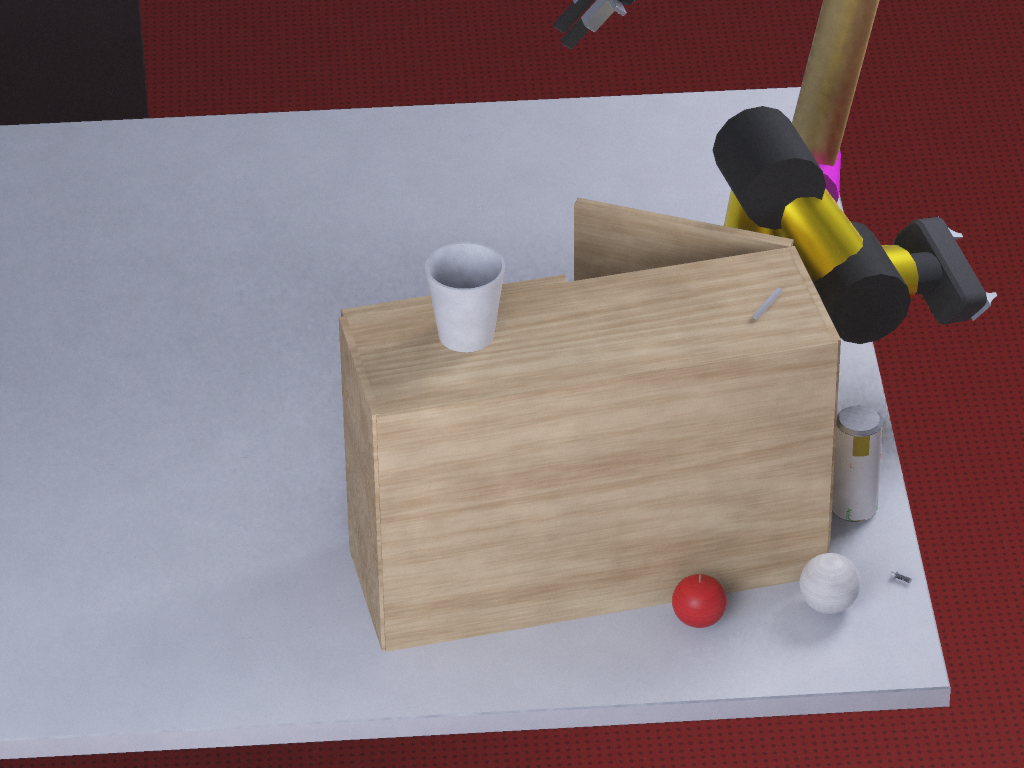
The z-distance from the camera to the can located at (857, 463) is 4.49 m.
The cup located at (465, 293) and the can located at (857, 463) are 0.55 m apart.
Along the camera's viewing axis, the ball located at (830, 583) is 4.39 m out.
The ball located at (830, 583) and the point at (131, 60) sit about 2.32 m from each other.
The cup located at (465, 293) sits 4.20 m from the camera.
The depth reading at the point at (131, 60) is 6.38 m.
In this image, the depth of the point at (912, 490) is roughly 6.01 m.
